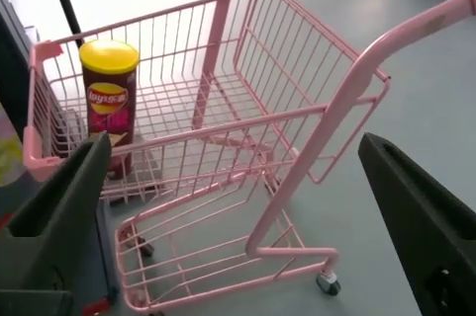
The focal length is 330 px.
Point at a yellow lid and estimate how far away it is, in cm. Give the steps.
Pixel: (109, 56)
Opposite edges: (79, 55), (139, 59)
Span in the image = √((139 - 79)² + (59 - 55)²) = 60 px
Physical span ≈ 6.9 cm
Depth = focal length · physical span / span in the image = 330 · 6.9 / 60 = 38.0 cm
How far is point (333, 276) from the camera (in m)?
0.95
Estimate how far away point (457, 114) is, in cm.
154.1
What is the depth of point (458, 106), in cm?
157.5
